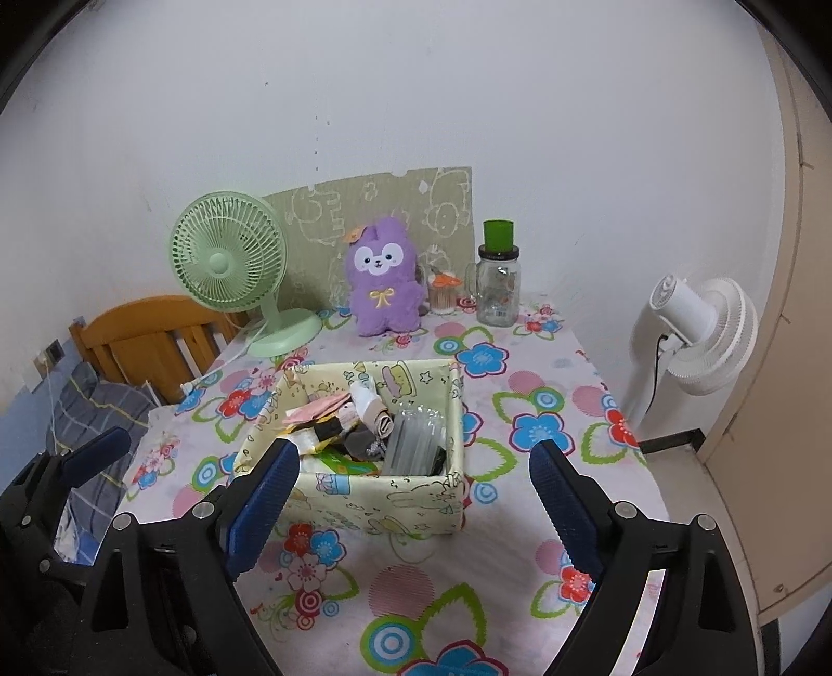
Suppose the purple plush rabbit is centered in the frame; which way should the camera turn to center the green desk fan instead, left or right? left
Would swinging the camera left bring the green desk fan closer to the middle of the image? yes
